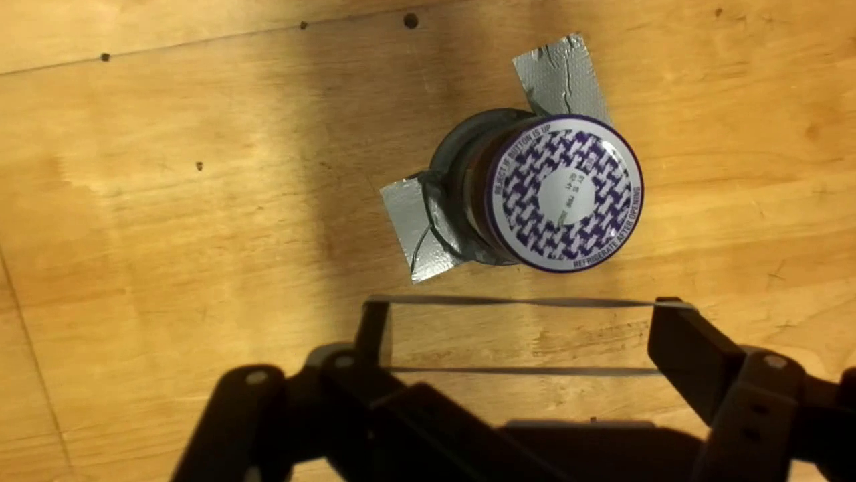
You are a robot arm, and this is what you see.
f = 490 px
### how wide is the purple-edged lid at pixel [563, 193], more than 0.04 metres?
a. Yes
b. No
a

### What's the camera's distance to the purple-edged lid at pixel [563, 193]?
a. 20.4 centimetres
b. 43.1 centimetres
a

